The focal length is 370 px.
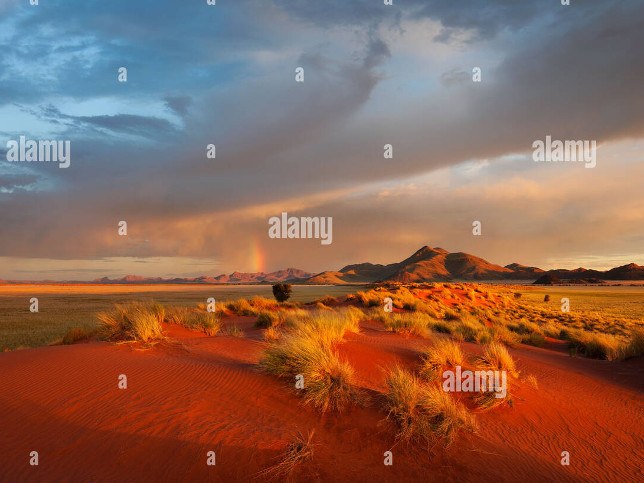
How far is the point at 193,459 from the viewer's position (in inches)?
186

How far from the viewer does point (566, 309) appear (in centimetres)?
4008

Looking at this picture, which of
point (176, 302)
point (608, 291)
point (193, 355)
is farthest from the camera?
point (608, 291)

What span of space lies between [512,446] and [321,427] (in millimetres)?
3247

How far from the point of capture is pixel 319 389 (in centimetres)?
660

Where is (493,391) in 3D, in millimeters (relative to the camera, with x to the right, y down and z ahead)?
(3727, 3292, 8115)

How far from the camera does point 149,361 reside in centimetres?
862

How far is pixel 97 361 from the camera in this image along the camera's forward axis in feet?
27.2

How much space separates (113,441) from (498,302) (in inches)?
1748

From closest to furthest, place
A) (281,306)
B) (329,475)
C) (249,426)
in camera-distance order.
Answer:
1. (329,475)
2. (249,426)
3. (281,306)

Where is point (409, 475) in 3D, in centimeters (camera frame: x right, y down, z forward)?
(119, 323, 499)

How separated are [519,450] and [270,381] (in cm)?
455

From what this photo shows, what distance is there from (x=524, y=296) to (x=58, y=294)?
3561 inches

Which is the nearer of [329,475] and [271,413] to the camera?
[329,475]

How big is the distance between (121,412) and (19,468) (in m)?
1.51

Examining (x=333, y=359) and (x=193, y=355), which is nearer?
(x=333, y=359)

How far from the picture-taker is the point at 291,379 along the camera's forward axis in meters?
7.28

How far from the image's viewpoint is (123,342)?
10.5 meters

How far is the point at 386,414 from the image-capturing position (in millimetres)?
6255

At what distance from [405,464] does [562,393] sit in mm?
6217

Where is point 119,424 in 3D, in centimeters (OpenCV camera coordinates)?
(-318, 288, 546)

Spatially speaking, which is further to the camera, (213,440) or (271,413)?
(271,413)

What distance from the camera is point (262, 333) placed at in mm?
16432
